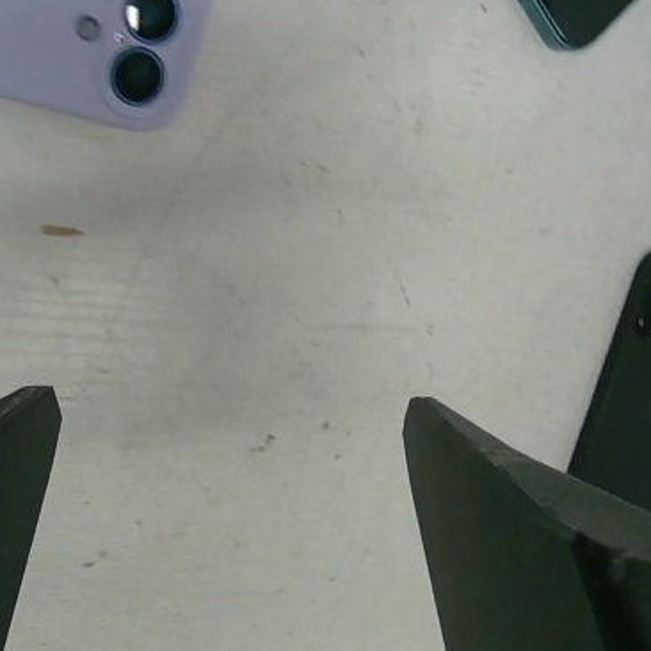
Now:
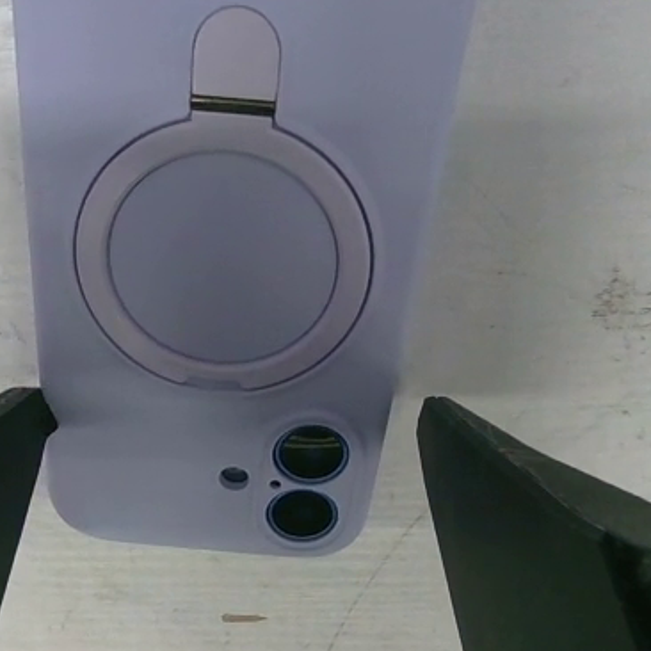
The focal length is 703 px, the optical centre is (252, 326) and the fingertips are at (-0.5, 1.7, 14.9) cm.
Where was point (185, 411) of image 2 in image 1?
out of view
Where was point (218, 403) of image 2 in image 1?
out of view
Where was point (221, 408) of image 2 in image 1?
out of view
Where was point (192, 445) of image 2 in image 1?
out of view
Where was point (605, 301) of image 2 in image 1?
out of view
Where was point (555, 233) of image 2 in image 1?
out of view
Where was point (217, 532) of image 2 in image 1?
[64, 87]
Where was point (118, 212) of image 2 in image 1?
out of view
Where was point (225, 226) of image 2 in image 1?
out of view
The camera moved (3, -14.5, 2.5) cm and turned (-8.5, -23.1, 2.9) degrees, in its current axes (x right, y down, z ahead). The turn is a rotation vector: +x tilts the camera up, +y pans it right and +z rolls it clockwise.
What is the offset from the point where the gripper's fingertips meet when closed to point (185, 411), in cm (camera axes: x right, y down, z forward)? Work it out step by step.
Match in image 1: out of view, so can't triangulate
Estimated depth ≈ 15.1 cm
Right of the camera = (x − centre x) × depth ÷ focal length = (185 − 252) × 15.1 ÷ 703 = -1.4 cm
Down from the camera = (y − centre y) × depth ÷ focal length = (411 − 326) × 15.1 ÷ 703 = 1.8 cm
Offset = (right, down, depth) − fingertips = (-1.4, 1.8, 15.1) − (-0.5, 1.7, 14.9) = (-0.9, 0.1, 0.2) cm
Between the fingers? yes
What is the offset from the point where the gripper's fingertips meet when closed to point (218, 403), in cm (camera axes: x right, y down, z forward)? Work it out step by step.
Match in image 1: out of view, so can't triangulate
Estimated depth ≈ 14.9 cm
Right of the camera = (x − centre x) × depth ÷ focal length = (218 − 252) × 14.9 ÷ 703 = -0.7 cm
Down from the camera = (y − centre y) × depth ÷ focal length = (403 − 326) × 14.9 ÷ 703 = 1.6 cm
Offset = (right, down, depth) − fingertips = (-0.7, 1.6, 14.9) − (-0.5, 1.7, 14.9) = (-0.2, -0.1, 0.0) cm
Between the fingers? yes
